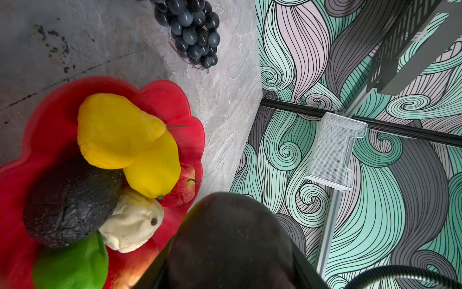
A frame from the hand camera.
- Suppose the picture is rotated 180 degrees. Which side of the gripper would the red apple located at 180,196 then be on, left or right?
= right
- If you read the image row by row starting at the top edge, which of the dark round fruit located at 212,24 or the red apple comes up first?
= the dark round fruit
